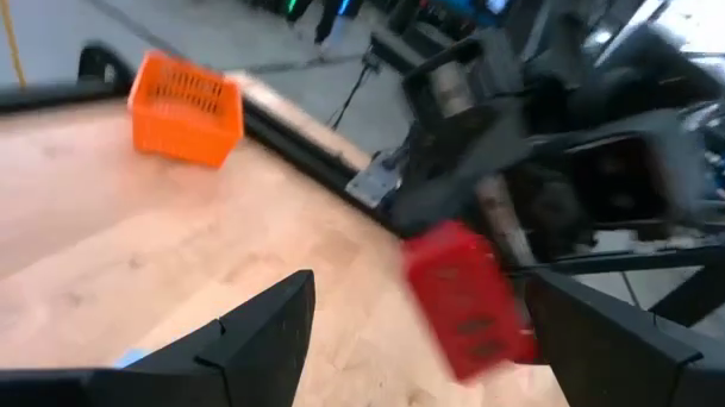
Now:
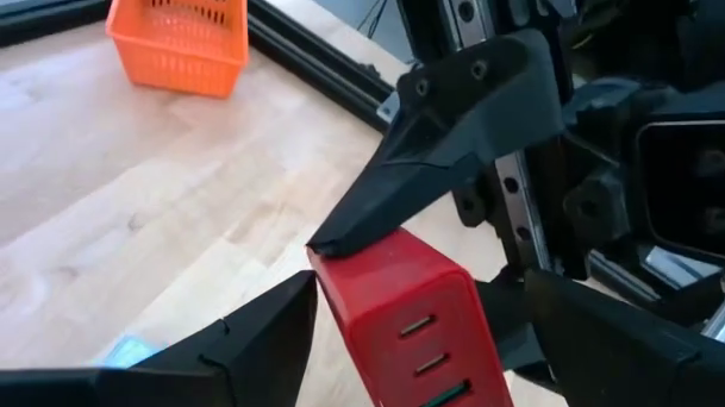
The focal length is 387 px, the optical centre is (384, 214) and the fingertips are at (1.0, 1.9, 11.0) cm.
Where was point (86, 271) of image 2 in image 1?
[88, 301]
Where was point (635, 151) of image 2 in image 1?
[566, 166]
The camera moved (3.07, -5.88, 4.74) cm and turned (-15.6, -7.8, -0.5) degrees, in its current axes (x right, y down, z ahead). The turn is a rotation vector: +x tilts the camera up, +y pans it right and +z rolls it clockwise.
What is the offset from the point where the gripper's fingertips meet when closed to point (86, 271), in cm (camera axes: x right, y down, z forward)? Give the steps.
Match in image 1: (88, 301)
Lens distortion: small
Corrected for the turn = (88, 301) rotated by (15.6, 7.8, 0.5) degrees = (169, 189)
Disparity in x = 169 − 86 = 83 px
Pixels from centre = 169 − 384 = -215 px
Depth = (focal length × move right − pixels from centre × move ahead) / disparity = (387 × 3.07 − (-215) × 4.74) / 83 = (1188.09 − (-1019.1)) / 83 = 2207.19 / 83 = 26.6 cm
Right of the camera ≈ -20.8 cm
Down from the camera ≈ 4.0 cm
From the fingertips = (right, down, depth) − fingertips = (-20.8, 4.0, 26.6) − (1.0, 1.9, 11.0) = (-21.8, 2.1, 15.6) cm
Would closing now pinch that exact spot? no
